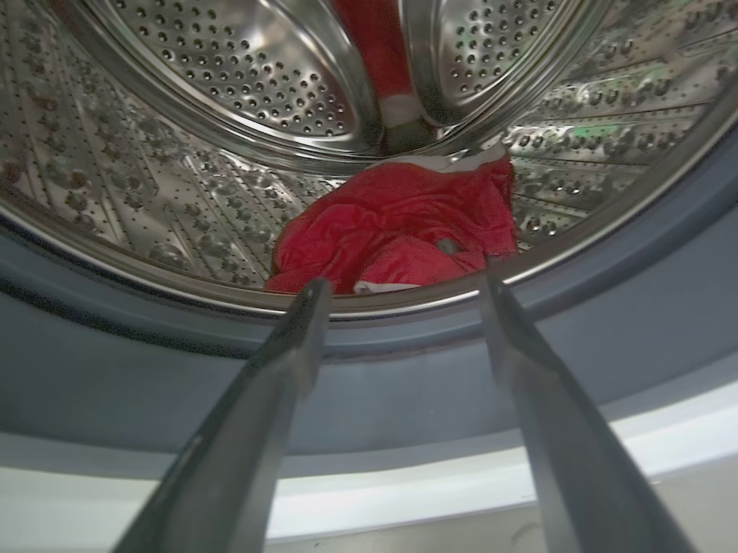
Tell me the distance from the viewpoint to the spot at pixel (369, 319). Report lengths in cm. 21.6 cm.
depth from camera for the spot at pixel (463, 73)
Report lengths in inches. Approximately 16.4 in.
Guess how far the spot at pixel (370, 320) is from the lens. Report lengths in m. Estimated at 0.216 m.
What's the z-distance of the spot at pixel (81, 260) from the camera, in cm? Roughly 16.7 cm.
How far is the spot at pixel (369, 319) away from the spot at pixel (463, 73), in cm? Close to 34.4 cm.
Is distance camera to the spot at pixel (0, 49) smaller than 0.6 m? Yes
